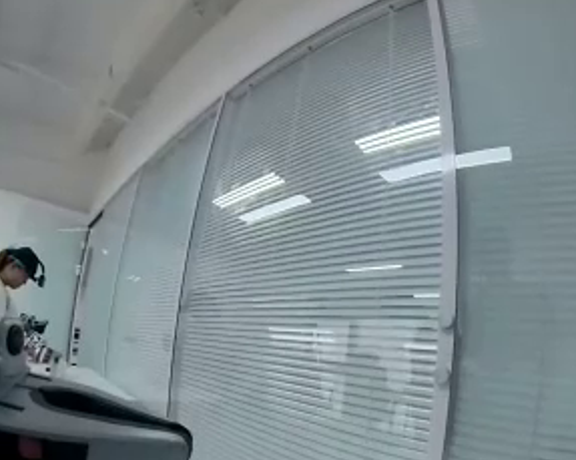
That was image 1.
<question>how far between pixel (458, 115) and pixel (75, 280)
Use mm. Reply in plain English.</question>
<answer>The direct distance between pixel (458, 115) and pixel (75, 280) works out to 4091 mm.</answer>
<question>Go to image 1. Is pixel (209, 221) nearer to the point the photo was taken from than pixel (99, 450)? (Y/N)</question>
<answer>N.</answer>
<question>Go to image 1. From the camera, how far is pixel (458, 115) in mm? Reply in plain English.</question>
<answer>The estimated depth of pixel (458, 115) from the camera is 717 mm.</answer>
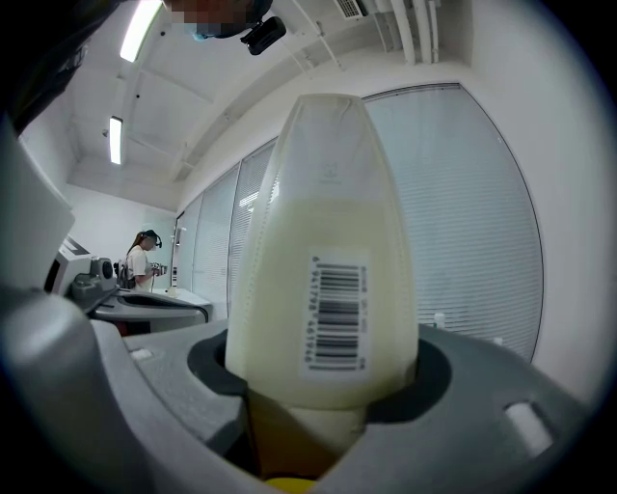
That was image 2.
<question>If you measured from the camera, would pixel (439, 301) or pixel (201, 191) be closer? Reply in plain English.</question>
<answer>Of pixel (439, 301) and pixel (201, 191), the lower depth value goes to pixel (439, 301).</answer>
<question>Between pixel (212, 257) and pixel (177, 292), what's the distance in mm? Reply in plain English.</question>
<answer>Going straight from pixel (212, 257) to pixel (177, 292) covers 964 mm.</answer>
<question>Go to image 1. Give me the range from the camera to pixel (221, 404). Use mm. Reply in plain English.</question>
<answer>Looking through the camera, pixel (221, 404) is about 887 mm away.</answer>
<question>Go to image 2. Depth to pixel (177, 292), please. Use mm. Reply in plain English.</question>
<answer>From the look of it, pixel (177, 292) is 1605 mm from the camera.</answer>
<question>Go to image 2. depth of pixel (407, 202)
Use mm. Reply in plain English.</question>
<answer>Seen from the camera, pixel (407, 202) lies at a depth of 640 mm.</answer>
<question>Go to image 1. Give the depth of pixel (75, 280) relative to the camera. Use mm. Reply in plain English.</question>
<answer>The estimated depth of pixel (75, 280) from the camera is 3366 mm.</answer>
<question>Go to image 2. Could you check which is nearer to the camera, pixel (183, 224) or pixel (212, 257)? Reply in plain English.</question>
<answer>Comparing pixel (183, 224) and pixel (212, 257), the smaller distance from the camera belongs to pixel (212, 257).</answer>
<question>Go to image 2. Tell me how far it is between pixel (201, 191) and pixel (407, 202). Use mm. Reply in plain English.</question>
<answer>Taking depth into account, pixel (201, 191) and pixel (407, 202) are 2890 mm apart.</answer>
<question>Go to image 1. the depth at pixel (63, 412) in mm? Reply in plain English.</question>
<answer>Along the camera's viewing axis, pixel (63, 412) is 110 mm out.</answer>
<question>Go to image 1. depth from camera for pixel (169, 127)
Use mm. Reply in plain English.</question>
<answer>The camera is separated from pixel (169, 127) by 2259 mm.</answer>
